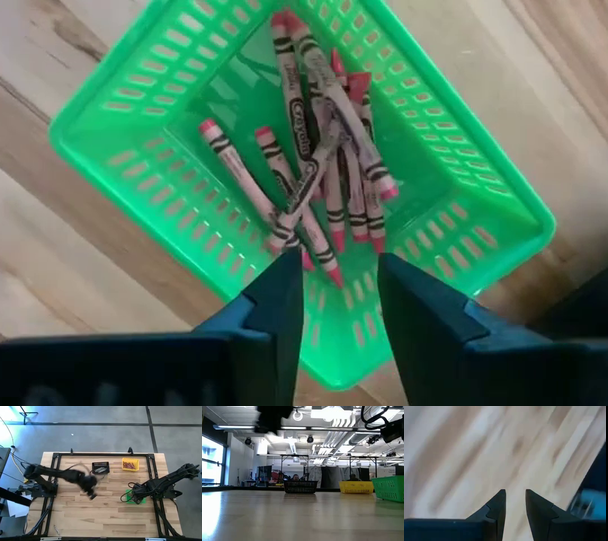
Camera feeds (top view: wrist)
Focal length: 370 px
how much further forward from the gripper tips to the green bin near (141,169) 4.9 centimeters
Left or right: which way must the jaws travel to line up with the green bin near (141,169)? left
